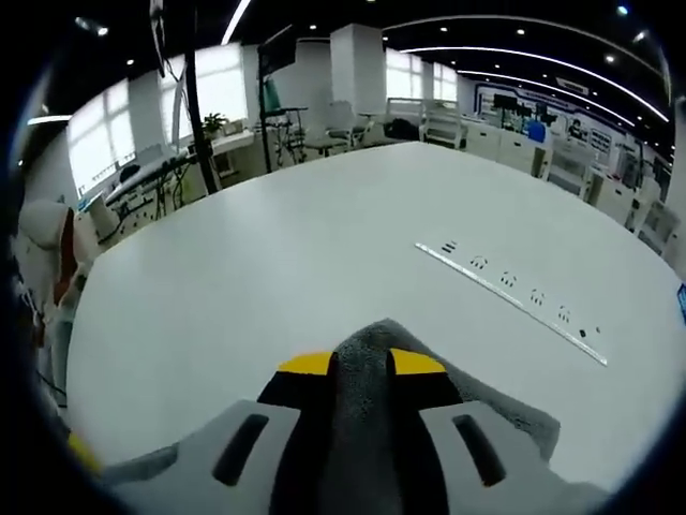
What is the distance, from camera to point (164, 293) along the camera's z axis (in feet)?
0.695

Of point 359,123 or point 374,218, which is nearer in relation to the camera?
point 374,218

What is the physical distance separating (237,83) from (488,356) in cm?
497.9

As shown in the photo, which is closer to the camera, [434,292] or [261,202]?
[434,292]

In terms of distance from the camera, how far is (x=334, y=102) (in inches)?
113.85

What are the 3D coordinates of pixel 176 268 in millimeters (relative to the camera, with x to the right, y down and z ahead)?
(-254, 26, 251)

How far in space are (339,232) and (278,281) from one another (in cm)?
10.9

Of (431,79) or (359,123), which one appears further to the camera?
(431,79)

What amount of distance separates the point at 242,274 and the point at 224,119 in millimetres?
3102

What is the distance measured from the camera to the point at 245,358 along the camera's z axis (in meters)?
0.156

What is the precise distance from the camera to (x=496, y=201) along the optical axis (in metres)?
0.373

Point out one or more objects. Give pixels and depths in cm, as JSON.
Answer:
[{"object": "grey towel", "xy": [370, 413], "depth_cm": 10.7}, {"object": "thin strip", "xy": [512, 302], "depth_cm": 18.7}]

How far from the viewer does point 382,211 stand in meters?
0.340

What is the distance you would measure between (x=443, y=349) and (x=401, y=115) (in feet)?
9.285

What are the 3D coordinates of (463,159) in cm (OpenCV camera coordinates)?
(34.8, -29.1, 62.3)

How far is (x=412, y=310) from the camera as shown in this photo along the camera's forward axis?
7.60 inches

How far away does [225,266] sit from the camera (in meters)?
0.251

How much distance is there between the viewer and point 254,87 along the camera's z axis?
3292mm
